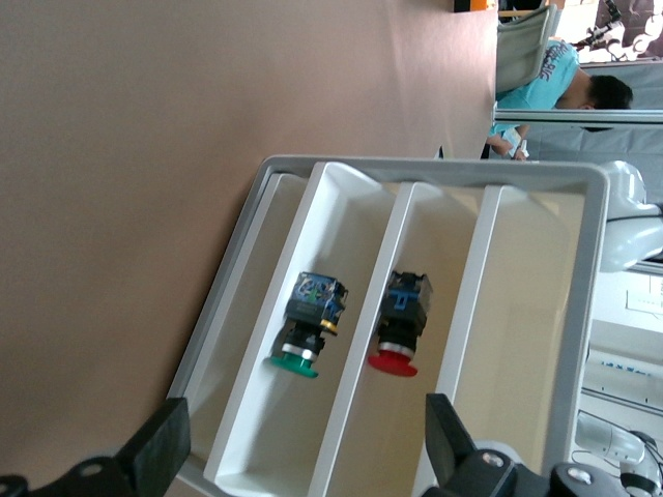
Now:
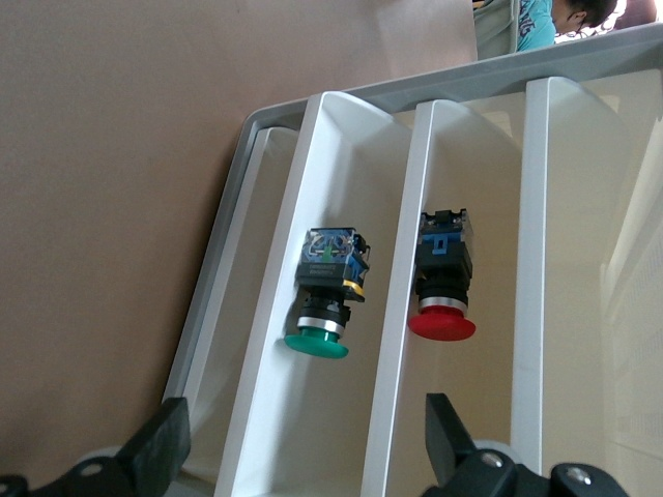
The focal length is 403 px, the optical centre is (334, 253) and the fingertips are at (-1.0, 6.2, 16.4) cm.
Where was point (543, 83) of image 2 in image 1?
[497, 189]
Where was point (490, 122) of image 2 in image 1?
[459, 202]
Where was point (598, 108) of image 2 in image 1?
[540, 210]
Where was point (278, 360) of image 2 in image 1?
[263, 374]
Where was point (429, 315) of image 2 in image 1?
[383, 356]
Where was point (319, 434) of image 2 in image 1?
[288, 432]
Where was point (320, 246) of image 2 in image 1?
[308, 288]
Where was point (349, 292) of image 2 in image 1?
[325, 329]
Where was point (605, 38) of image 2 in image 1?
[548, 166]
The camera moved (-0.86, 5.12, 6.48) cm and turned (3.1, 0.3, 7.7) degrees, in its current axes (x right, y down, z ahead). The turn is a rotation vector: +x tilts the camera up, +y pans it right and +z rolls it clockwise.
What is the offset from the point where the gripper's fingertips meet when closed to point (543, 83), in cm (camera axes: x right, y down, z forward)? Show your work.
Same point in image 1: (497, 189)
Lens distortion: small
Without the rotation = (497, 189) rotated by (-3.1, -0.3, -7.7) degrees = (485, 190)
Disparity in y = 190 - 83 = 107 px
Pixels from centre = 190 - 253 = -63 px
Depth = (focal length · move down - pixels from centre · move ahead) / disparity = (403 · 5.12 - (-63) · 6.48) / 107 = (2063.36 - (-408.24)) / 107 = 2471.6 / 107 = 23.1 cm
Right of the camera ≈ 12.1 cm
Down from the camera ≈ -9.9 cm
From the fingertips = (right, down, depth) - fingertips = (12.1, -9.9, 23.1) - (-1.0, 6.2, 16.4) = (13.1, -16.1, 6.7) cm
If I closed now, would that point be between the fingertips? no
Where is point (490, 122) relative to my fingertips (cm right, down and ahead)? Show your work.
Same point in image 1: (459, 202)
Lens distortion: small
Without the rotation = (459, 202) rotated by (-3.1, -0.3, -7.7) degrees = (449, 208)
Disparity in y = 208 - 122 = 86 px
Pixels from centre = 208 - 253 = -45 px
Depth = (focal length · move down - pixels from centre · move ahead) / disparity = (403 · 5.12 - (-45) · 6.48) / 86 = (2063.36 - (-291.6)) / 86 = 2354.96 / 86 = 27.4 cm
Right of the camera = (x - centre x) · depth / focal length = (490 - 334) · 27.4 / 403 = 10.6 cm
Down from the camera = (y - centre y) · depth / focal length = (122 - 253) · 27.4 / 403 = -8.9 cm
From the fingertips = (right, down, depth) - fingertips = (10.6, -8.9, 27.4) - (-1.0, 6.2, 16.4) = (11.6, -15.1, 11.0) cm
If I closed now, would that point be between the fingertips? no
